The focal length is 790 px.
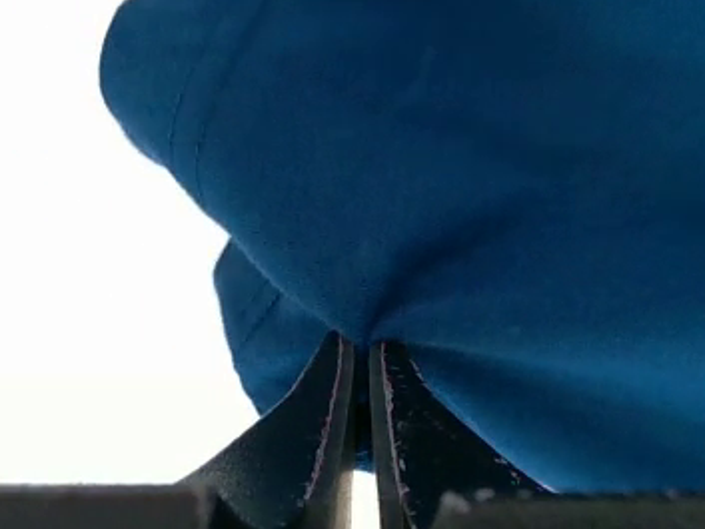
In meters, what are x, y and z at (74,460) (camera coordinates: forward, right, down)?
(0.250, -0.089, 0.062)

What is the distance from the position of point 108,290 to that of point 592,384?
135mm

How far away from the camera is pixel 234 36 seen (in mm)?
153

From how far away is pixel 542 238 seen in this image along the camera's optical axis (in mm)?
144

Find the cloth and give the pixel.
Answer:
[628,106]

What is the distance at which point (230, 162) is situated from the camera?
0.527 feet

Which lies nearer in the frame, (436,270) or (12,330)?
(436,270)

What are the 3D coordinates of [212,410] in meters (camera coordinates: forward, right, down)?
(0.228, -0.041, 0.042)

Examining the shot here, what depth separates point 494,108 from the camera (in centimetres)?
14.4

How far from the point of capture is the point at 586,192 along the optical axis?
0.141 meters

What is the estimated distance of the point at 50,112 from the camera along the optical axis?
0.663 feet

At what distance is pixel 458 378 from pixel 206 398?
101 millimetres

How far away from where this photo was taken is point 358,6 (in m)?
0.146

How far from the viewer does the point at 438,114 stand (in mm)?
147

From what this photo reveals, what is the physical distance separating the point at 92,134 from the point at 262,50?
2.78 inches

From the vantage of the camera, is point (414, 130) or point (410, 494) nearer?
point (410, 494)

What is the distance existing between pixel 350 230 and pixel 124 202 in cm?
8.3

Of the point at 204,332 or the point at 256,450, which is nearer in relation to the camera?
the point at 256,450
